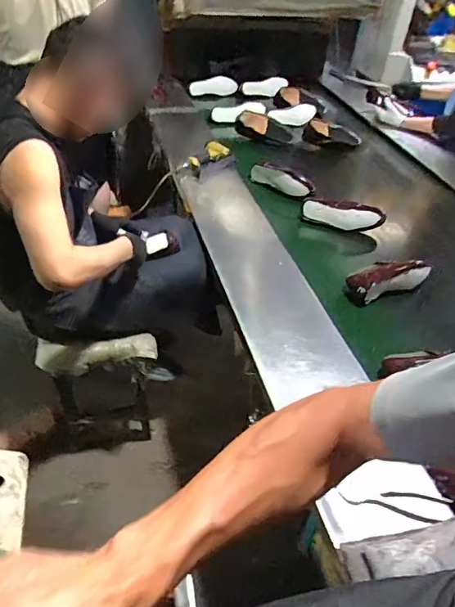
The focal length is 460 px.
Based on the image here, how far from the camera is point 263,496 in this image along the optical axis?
0.38 metres

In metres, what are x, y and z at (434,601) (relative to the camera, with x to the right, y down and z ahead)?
(0.245, 0.354, 0.545)

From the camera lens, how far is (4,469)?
719mm

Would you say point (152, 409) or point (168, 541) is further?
point (152, 409)

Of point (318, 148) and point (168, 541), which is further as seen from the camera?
point (318, 148)

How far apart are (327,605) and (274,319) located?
0.63 meters

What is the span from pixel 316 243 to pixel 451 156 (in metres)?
1.25

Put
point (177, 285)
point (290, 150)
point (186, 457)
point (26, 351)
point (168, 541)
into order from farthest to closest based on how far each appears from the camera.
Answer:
point (26, 351), point (290, 150), point (186, 457), point (177, 285), point (168, 541)

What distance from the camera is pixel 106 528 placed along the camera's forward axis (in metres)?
1.42

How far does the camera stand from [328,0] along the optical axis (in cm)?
231.4

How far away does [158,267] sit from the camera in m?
1.30

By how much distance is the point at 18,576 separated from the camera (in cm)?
32.2

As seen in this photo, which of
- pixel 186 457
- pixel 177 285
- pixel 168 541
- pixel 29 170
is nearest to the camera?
pixel 168 541

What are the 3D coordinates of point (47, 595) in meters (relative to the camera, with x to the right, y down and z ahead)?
(-0.122, 0.197, 0.310)

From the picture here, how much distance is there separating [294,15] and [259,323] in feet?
6.70

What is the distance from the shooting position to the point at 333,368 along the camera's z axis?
1024 millimetres

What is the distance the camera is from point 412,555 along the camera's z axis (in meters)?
0.68

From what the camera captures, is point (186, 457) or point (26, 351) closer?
point (186, 457)

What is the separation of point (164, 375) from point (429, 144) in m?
1.70

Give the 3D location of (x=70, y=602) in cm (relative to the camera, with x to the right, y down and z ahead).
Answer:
(-10.6, 20.2, 31.0)

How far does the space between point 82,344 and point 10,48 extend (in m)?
1.04

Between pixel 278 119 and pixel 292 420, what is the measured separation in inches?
76.50

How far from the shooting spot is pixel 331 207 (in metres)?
1.47
